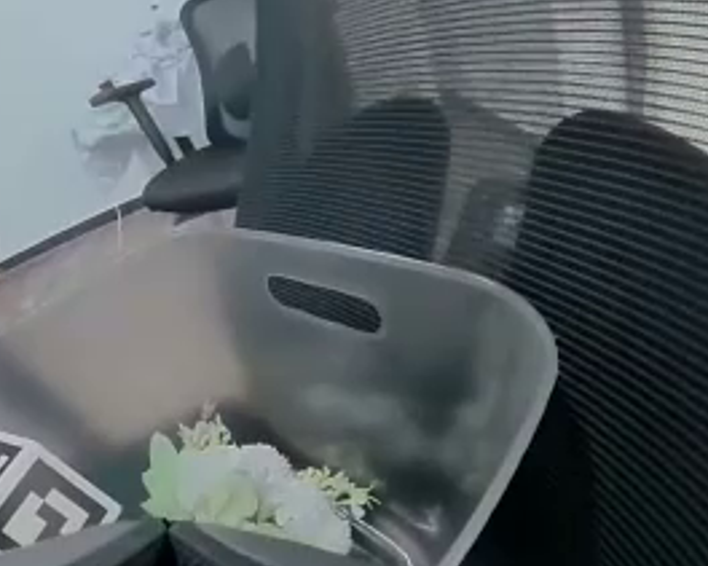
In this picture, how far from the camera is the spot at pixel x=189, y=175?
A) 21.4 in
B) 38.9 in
B
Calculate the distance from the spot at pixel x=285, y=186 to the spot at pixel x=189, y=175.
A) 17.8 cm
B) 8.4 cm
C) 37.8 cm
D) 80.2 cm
D
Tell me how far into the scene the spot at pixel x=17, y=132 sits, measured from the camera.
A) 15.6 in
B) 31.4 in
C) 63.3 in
C
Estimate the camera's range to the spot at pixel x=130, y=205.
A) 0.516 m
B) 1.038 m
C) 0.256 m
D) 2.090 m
D
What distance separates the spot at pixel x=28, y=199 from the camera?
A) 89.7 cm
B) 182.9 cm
B
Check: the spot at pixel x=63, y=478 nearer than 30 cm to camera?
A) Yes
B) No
A
